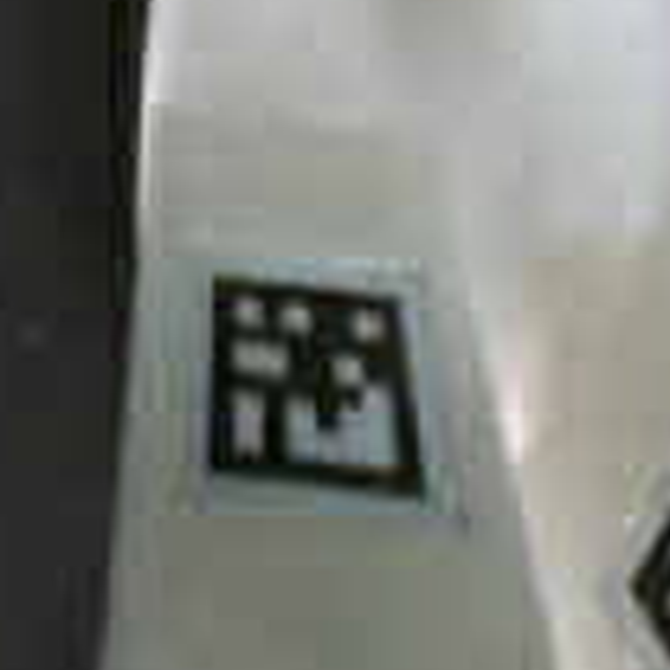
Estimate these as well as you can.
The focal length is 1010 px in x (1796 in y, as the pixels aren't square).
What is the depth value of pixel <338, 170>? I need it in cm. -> 12.5 cm
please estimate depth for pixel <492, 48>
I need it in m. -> 0.163 m
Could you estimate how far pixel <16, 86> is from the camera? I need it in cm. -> 15.8 cm
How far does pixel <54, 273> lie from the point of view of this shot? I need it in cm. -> 16.3 cm
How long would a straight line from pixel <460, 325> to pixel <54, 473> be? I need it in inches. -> 3.3 in
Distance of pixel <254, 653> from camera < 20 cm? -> Yes
